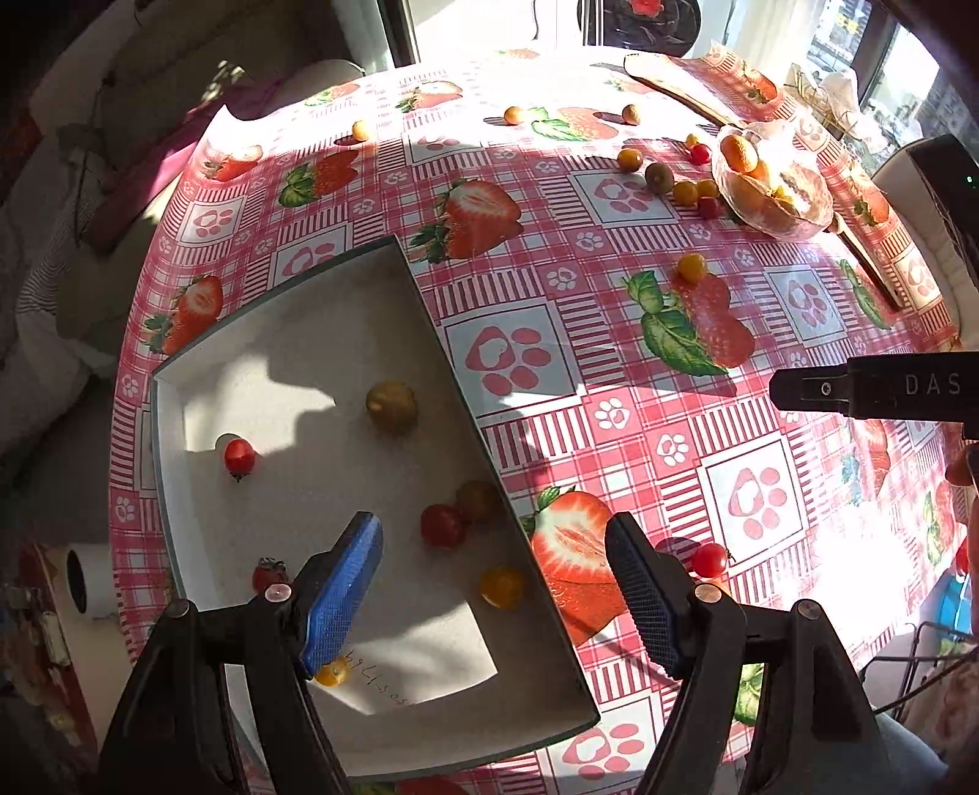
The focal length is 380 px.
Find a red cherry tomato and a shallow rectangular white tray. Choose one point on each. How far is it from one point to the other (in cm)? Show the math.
Red cherry tomato: pixel (443, 525), depth ~ 17.5 cm
Shallow rectangular white tray: pixel (457, 680), depth ~ 16.8 cm
Offset across the image ~ 9.0 cm
Depth offset = 17.5 - 16.8 = 0.7 cm
Distance = sqrt(offset across the image**2 + depth offset**2) = sqrt(9.0**2 + 0.7**2) = 9.0 cm
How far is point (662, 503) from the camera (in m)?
0.193
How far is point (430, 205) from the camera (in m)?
0.263
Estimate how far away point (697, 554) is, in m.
0.175
